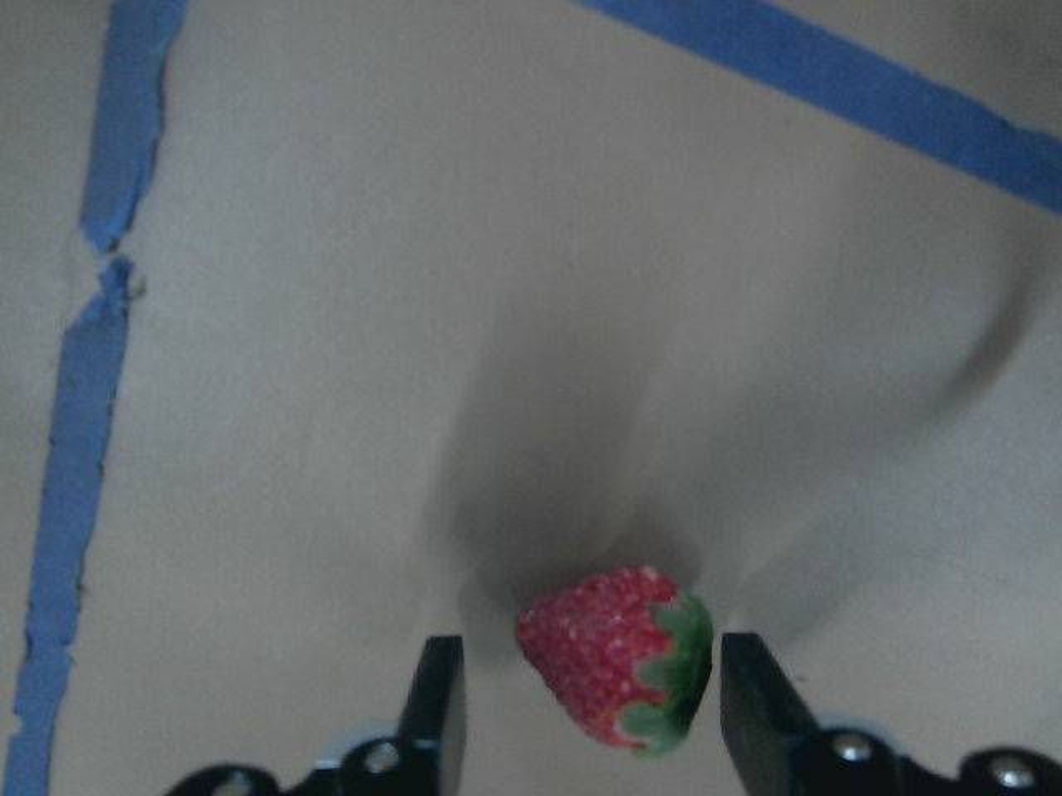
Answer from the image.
Width of the strawberry please. Report lengths in cm.
Answer:
3.1
